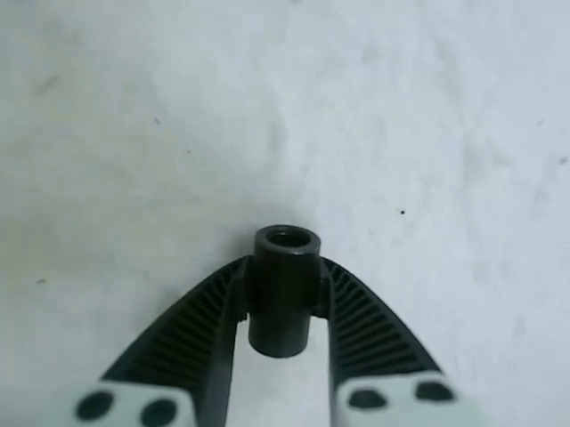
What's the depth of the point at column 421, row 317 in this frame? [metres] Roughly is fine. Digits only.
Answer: 0.15
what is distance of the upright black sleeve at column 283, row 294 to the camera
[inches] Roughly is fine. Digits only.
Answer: 5
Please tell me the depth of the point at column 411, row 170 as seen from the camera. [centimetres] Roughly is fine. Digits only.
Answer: 14
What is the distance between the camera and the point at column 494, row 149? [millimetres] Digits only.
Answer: 136
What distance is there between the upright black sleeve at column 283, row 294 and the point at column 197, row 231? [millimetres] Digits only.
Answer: 38
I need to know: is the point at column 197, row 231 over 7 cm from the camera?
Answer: Yes.
